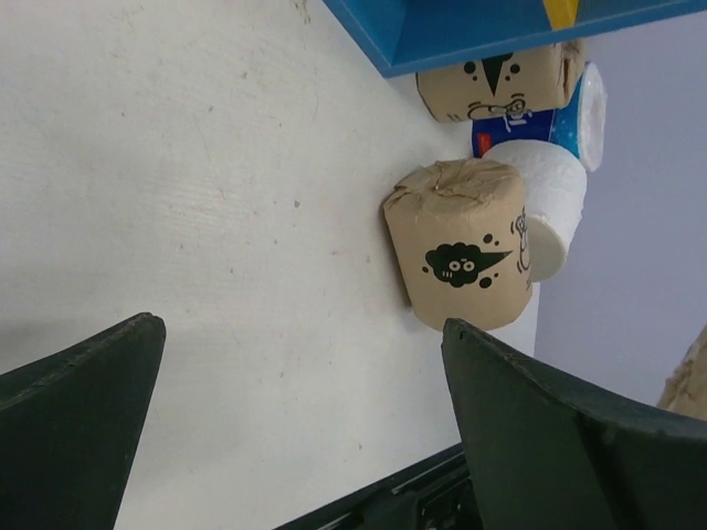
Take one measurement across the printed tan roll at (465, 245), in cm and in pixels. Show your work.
Real size: about 10.2 cm
Edges: (395, 250), (527, 241)
Size in the image = sqrt((527 - 395)^2 + (250 - 241)^2) = 132 px
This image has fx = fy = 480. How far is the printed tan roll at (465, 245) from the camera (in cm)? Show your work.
Depth = focal length * real size / size in the image = 480 * 10.2 / 132 = 37.1 cm
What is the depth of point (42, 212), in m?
0.203
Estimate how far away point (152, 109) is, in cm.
23.8
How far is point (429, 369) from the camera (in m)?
0.484
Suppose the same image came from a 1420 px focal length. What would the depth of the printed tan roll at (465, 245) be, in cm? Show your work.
Depth = focal length * real size / size in the image = 1420 * 10.2 / 132 = 109.7 cm
